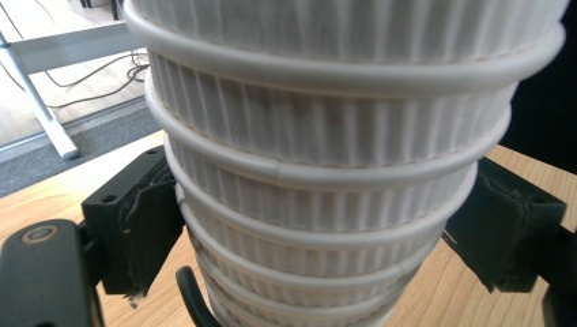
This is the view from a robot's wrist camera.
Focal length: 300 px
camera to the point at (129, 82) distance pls Around 183.7 cm.
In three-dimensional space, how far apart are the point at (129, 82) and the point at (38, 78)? Around 56.6 cm.
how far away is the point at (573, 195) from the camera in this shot Around 33.7 cm.
